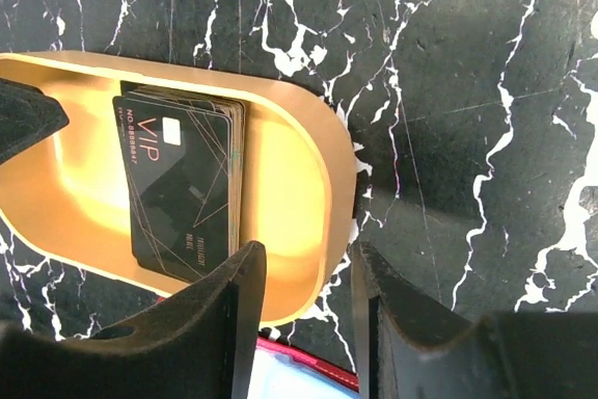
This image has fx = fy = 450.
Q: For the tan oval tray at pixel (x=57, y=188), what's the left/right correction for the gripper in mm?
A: 146 mm left
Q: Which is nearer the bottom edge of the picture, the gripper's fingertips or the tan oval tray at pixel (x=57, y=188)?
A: the gripper's fingertips
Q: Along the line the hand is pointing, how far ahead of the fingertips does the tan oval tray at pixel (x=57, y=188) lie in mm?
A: 88 mm
